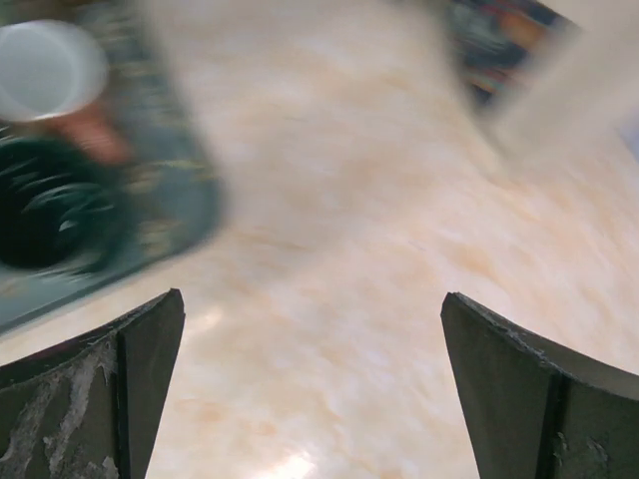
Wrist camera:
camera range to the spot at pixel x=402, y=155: 423 mm
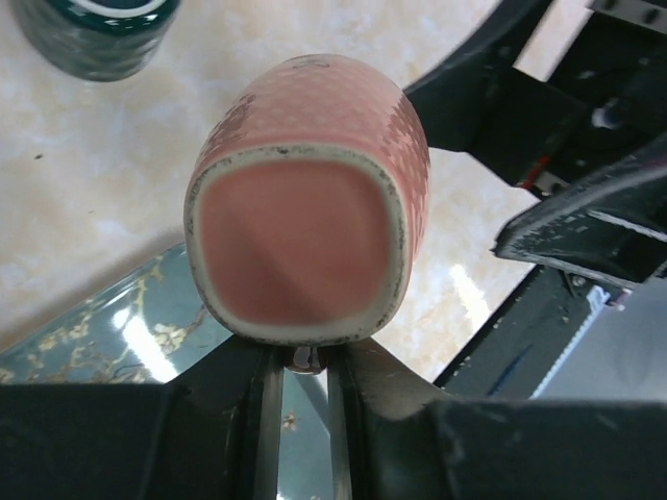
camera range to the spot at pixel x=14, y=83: 261 mm
